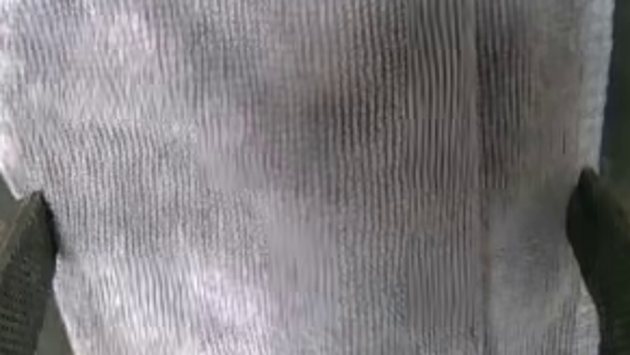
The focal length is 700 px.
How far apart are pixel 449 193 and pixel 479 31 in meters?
0.026

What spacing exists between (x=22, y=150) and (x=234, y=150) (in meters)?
0.035

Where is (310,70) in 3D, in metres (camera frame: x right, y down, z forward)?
(-0.001, -0.016, 0.106)

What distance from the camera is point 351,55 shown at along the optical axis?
0.106 m

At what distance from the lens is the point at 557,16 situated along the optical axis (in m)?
0.118

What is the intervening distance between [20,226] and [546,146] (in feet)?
0.285

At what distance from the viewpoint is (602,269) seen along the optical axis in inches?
4.46

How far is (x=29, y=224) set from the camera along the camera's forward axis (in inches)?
4.16

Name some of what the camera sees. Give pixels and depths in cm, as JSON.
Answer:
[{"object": "grey towel", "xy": [291, 167], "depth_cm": 11.2}]

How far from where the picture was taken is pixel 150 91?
0.106m

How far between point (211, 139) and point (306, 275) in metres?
0.029

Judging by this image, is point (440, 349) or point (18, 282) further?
point (440, 349)

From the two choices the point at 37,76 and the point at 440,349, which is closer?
the point at 37,76

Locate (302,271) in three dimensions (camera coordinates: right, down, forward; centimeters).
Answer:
(-0.2, 1.6, 12.0)

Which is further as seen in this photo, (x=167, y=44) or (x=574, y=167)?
(x=574, y=167)

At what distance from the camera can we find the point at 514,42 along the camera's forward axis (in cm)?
11.5

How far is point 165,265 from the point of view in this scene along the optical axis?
11.9 centimetres

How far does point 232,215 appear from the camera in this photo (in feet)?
0.380
